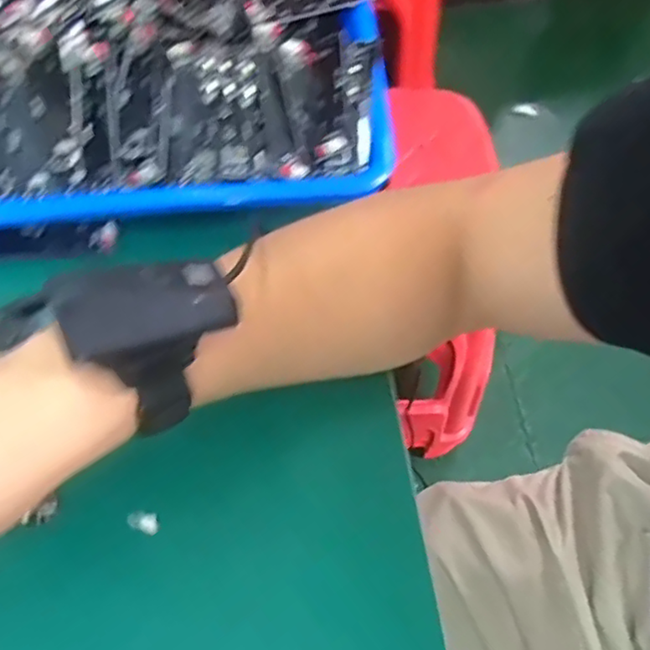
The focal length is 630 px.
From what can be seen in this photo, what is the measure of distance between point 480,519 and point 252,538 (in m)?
0.21

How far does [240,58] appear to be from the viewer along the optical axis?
415 mm

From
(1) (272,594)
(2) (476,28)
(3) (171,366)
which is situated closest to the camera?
(3) (171,366)

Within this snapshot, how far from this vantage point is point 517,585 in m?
0.44

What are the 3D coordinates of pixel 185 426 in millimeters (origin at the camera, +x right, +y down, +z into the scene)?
(-79, 58, 351)

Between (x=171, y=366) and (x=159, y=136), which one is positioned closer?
(x=171, y=366)

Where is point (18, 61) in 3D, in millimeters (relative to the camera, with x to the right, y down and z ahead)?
(-191, -162, 405)

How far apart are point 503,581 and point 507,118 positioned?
1289mm

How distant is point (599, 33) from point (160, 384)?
6.109 ft

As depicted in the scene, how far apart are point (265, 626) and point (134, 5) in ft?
1.30

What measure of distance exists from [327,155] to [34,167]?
0.589 ft

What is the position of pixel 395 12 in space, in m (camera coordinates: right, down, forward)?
(0.108, -0.484, 1.058)

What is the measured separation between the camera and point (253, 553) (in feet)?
1.14

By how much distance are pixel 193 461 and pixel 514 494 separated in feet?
0.89

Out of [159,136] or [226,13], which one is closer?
[159,136]

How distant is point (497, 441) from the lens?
1.14 metres

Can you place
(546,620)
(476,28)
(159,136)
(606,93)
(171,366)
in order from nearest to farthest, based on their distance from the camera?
(171,366)
(159,136)
(546,620)
(476,28)
(606,93)

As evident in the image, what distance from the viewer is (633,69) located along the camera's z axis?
69.00 inches

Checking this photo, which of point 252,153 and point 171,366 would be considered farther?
point 252,153

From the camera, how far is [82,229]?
1.308ft

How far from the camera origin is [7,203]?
0.39 metres

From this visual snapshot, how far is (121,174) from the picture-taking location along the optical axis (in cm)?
38.7

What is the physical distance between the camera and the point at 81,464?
0.26 m
